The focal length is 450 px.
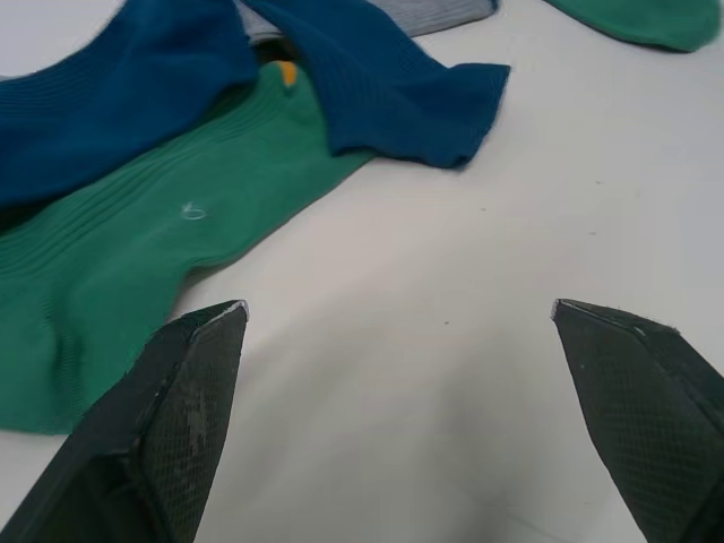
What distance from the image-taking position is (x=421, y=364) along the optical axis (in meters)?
0.153

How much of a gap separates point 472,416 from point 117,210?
0.488ft

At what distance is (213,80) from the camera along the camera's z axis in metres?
0.197

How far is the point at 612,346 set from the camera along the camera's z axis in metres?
0.078

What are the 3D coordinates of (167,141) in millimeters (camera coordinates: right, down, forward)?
(-84, -56, 192)

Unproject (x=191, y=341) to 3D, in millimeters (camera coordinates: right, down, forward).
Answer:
(-27, 11, 72)

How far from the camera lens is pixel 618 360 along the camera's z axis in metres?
0.076

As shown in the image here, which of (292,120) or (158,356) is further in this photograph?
(292,120)

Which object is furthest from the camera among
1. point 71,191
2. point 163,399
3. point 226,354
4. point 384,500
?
point 71,191

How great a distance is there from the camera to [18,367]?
0.446ft

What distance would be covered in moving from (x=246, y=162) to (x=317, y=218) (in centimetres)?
4.0

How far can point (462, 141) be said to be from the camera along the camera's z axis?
0.665ft

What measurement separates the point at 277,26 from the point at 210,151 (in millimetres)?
75

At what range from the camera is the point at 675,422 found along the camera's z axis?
6.3cm

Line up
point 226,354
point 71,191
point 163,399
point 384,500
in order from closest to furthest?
point 163,399, point 226,354, point 384,500, point 71,191

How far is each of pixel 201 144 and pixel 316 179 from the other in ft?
0.168

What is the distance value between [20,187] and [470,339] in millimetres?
173

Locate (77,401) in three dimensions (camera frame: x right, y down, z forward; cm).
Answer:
(-8.6, 3.9, 13.2)

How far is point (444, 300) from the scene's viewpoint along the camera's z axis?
16.7 centimetres

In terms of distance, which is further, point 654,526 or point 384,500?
point 384,500

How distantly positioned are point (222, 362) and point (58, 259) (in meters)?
0.110

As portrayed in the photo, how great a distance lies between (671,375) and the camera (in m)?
0.064

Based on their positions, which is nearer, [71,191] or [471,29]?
[71,191]
